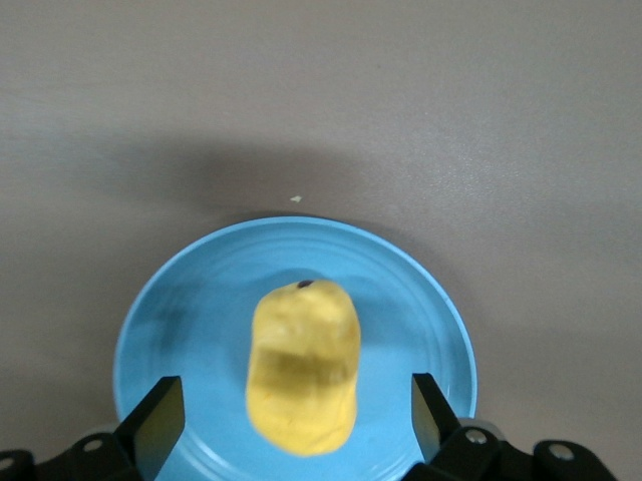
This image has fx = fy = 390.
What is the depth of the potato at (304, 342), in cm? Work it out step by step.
True size ~ 8.9 cm
Endpoints: (298, 455), (308, 281)
Size in pixels = sqrt((308 - 298)**2 + (455 - 281)**2) = 174 px
Depth = focal length * true size / size in pixels = 390 * 8.9 / 174 = 19.9 cm
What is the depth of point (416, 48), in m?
0.200
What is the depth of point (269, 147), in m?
0.211
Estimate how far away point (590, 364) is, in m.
0.229
